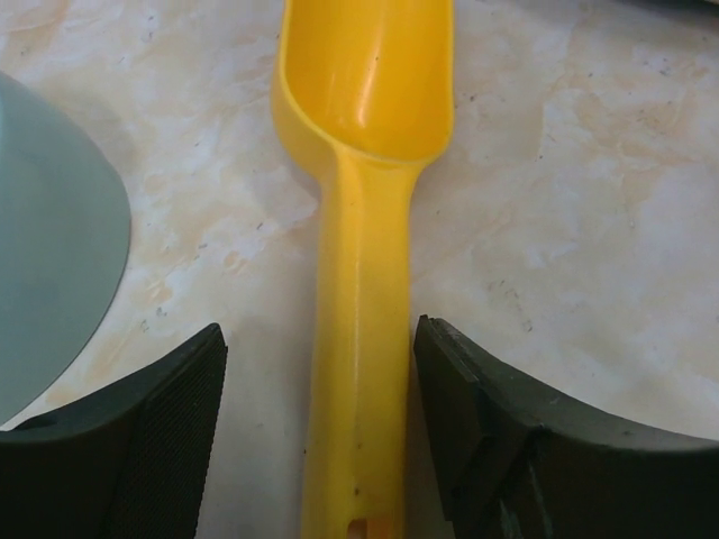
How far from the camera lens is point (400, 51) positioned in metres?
0.172

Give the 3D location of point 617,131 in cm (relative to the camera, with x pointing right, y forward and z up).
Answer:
(9.5, 18.5, 5.1)

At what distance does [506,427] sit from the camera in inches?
3.26

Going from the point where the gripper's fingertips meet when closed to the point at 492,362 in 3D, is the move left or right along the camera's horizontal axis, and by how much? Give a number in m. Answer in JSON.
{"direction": "right", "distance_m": 0.041}

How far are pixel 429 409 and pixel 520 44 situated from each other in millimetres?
159

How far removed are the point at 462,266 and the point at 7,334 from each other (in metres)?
0.145

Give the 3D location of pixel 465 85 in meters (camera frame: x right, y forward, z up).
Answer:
(0.043, 0.200, 0.075)

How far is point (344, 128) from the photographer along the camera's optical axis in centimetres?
17.1

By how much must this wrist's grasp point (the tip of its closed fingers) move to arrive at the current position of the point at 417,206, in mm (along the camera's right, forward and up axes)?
(31, 28, 42)

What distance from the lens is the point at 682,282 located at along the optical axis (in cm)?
15.8

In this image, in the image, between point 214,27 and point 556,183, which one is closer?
point 556,183

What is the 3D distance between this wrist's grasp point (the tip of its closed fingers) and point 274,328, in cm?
2.1

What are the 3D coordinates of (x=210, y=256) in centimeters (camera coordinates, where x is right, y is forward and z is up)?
(-5.4, 17.3, 0.5)

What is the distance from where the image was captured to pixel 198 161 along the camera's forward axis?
0.634 ft

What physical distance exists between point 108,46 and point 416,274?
0.191 m

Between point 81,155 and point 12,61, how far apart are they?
0.110 m

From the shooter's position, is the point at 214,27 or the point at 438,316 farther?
the point at 214,27

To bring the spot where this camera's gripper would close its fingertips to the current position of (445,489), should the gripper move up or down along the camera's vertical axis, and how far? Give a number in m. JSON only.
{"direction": "down", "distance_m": 0.033}

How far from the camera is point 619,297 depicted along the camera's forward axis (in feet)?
0.517

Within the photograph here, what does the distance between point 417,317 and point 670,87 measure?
135 millimetres

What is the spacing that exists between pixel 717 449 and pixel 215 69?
224 millimetres

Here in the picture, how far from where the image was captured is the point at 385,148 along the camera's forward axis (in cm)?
16.8

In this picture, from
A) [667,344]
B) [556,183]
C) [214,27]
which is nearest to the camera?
[667,344]

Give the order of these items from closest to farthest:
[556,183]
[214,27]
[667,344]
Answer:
1. [667,344]
2. [556,183]
3. [214,27]

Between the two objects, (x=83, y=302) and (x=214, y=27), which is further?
(x=214, y=27)

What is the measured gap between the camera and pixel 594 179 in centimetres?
17.7

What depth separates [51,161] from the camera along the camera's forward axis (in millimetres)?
155
